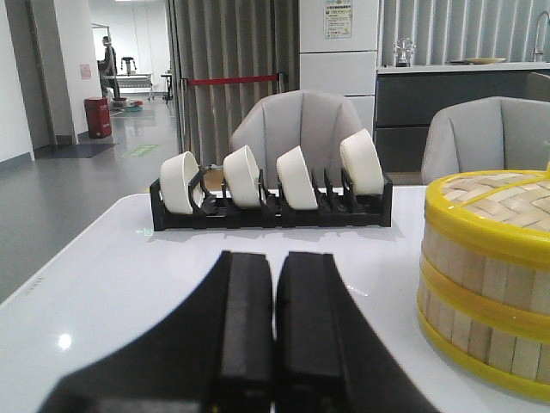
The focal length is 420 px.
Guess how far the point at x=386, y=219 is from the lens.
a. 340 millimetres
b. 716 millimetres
b.

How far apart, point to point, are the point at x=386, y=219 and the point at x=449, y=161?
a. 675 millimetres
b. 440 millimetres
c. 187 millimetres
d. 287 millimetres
b.

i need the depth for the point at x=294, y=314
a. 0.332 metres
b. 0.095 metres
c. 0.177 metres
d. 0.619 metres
b.

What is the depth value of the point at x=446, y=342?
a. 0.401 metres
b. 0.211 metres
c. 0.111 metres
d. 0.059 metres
a.

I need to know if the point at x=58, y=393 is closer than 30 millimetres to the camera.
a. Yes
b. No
b.

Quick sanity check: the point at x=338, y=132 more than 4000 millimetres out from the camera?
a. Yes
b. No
b.

